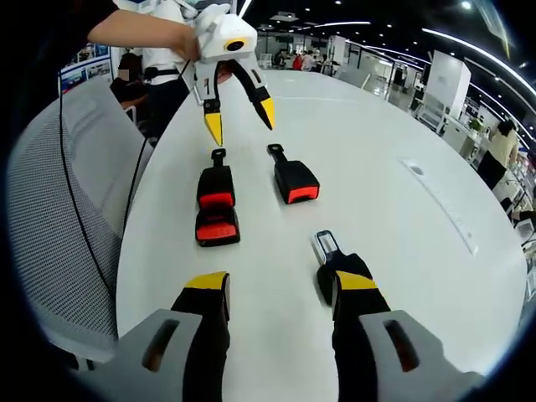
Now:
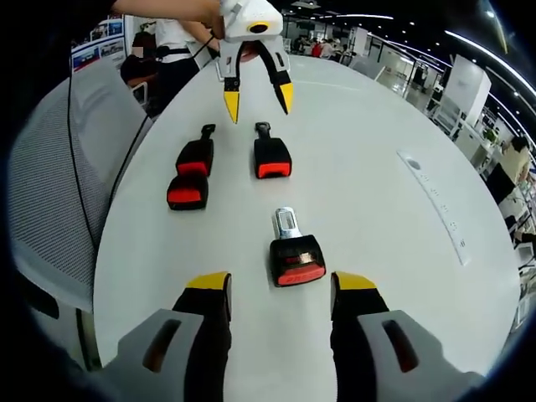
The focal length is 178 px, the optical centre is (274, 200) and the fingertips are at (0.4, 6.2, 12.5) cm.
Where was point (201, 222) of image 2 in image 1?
[238, 256]
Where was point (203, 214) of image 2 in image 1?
[239, 248]
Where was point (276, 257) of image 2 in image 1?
[328, 282]
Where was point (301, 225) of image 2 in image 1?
[341, 246]
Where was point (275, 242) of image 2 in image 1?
[323, 267]
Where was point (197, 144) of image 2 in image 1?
[214, 172]
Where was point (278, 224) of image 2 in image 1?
[321, 249]
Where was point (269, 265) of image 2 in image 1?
[319, 289]
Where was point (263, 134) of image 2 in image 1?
[280, 157]
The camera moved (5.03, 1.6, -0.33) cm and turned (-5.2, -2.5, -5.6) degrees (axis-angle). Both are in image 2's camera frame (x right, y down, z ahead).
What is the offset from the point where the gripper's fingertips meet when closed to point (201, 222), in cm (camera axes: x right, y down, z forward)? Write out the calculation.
In image 1: (238, 256)
Lens distortion: too large to triangulate
Estimated depth ≈ 19.9 cm
Right of the camera ≈ -8.7 cm
Down from the camera ≈ 2.7 cm
Offset = (right, down, depth) − fingertips = (-8.7, 2.7, 19.9) − (0.4, 6.2, 12.5) = (-9.1, -3.5, 7.4) cm
Is that point where the fingertips would close? no
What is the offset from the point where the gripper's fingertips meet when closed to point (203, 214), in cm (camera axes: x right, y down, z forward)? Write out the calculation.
In image 1: (239, 248)
Lens distortion: small
Corrected for the turn = (239, 248) rotated by (5.2, 2.5, 5.6) degrees = (244, 228)
Parallax in x = 244 − 203 = 41 px
Pixels from centre = 244 − 274 = -30 px
Depth = (focal length × move right − pixels from centre × move ahead) ÷ parallax = (178 × 5.03 − (-30) × (-0.33)) ÷ 41 = (895.34 − 9.9) ÷ 41 = 885.44 ÷ 41 = 21.6 cm
Right of the camera ≈ -9.1 cm
Down from the camera ≈ 1.9 cm
Offset = (right, down, depth) − fingertips = (-9.1, 1.9, 21.6) − (0.4, 6.2, 12.5) = (-9.5, -4.3, 9.1) cm
Is that point where the fingertips would close? no
